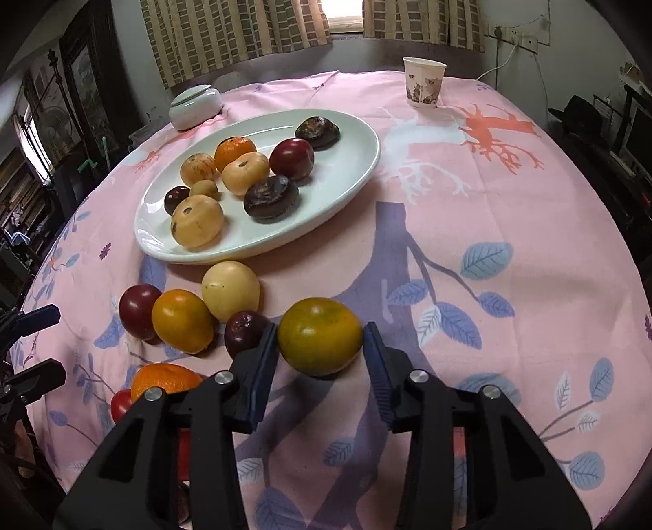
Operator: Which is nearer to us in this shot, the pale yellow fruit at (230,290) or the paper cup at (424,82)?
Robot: The pale yellow fruit
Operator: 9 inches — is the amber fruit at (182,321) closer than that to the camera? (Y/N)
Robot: Y
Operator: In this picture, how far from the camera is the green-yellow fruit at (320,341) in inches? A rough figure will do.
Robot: 4 inches
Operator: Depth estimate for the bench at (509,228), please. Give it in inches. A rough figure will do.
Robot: 6 inches
